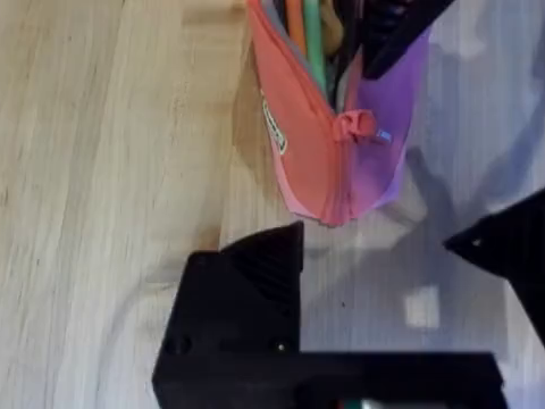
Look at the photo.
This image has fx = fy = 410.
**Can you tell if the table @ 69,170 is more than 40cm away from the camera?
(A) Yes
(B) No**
B

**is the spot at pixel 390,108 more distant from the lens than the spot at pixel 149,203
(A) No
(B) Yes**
A

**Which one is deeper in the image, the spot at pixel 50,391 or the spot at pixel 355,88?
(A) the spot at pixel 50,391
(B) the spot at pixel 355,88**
A

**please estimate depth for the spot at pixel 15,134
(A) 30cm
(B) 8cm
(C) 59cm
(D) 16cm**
A

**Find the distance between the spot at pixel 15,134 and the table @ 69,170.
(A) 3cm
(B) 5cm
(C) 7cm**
B

